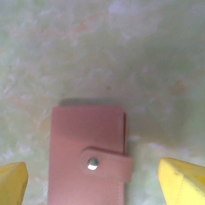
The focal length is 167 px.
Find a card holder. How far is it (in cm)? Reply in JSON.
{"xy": [87, 156], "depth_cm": 15.0}
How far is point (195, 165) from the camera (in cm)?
7.8
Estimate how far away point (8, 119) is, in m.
0.211
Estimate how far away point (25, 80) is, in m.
0.208
